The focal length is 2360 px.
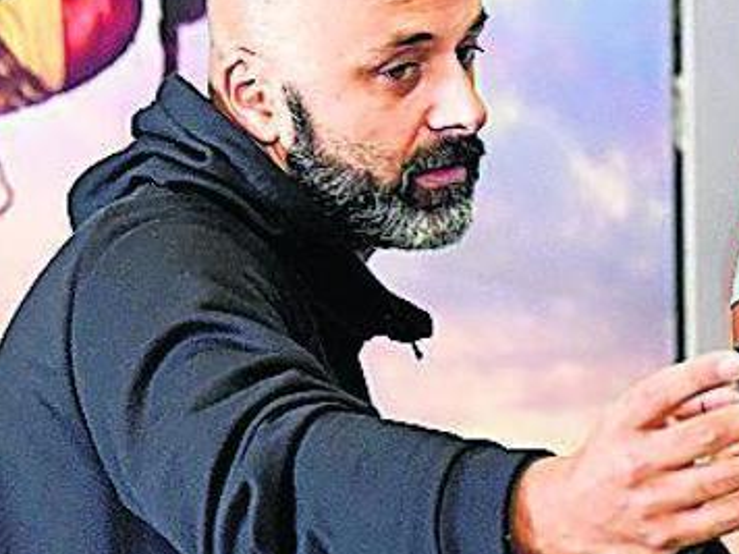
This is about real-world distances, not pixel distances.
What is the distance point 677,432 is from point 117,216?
2.04 ft

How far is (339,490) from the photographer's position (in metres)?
1.33

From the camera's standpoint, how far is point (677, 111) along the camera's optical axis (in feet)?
11.7

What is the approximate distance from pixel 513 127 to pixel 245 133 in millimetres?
1457

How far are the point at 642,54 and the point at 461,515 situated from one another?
2.28m

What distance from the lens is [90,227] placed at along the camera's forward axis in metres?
1.74

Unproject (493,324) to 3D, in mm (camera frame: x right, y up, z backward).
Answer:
(169, -66, -3238)

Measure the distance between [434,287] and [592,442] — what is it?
191 cm

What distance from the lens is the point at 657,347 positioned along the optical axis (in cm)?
353

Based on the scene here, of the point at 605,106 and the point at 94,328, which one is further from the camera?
the point at 605,106

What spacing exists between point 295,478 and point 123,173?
0.59 meters

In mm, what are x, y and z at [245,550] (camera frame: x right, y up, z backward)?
(-70, -157, -1365)

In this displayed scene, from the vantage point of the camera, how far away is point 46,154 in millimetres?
2745

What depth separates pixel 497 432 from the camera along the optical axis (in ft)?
10.6

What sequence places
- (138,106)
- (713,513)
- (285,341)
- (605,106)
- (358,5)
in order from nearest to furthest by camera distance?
(713,513)
(285,341)
(358,5)
(138,106)
(605,106)

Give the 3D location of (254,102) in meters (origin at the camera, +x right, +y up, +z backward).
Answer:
(-0.10, 0.15, -1.98)

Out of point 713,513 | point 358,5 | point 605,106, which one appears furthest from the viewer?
point 605,106

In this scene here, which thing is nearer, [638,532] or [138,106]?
[638,532]

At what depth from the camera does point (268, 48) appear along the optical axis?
6.45ft

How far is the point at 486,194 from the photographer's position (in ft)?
10.6

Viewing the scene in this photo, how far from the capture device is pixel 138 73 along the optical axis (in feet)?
9.31

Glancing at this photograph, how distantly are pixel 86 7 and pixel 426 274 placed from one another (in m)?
0.62

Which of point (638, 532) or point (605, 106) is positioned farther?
point (605, 106)
